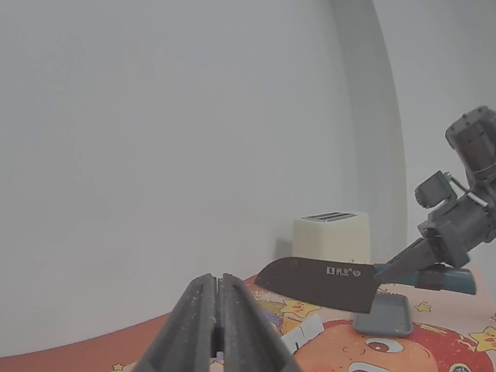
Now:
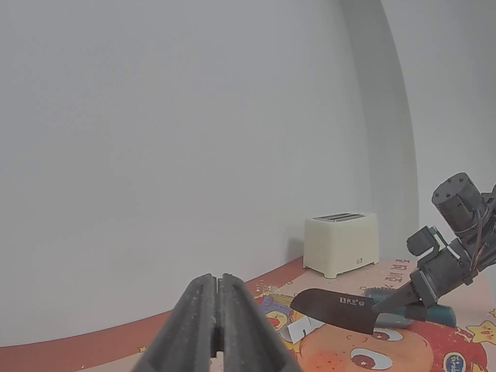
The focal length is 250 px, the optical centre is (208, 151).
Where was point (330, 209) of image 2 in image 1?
[319, 208]
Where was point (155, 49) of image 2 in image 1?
[134, 32]
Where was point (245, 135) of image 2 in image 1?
[232, 129]
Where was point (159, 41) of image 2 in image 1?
[139, 24]
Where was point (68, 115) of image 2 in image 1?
[33, 101]
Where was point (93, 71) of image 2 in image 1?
[64, 54]
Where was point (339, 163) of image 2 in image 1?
[327, 161]
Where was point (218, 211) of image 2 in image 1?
[201, 211]
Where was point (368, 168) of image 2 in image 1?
[356, 167]
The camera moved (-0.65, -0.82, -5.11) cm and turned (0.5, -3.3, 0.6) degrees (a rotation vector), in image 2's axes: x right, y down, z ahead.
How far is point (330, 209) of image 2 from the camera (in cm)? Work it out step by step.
In image 1: (319, 208)
Lens distortion: too large to triangulate
Depth: about 101.3 cm
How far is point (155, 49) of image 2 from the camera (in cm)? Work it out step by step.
In image 1: (134, 32)
Lens distortion: too large to triangulate
Depth: about 54.5 cm
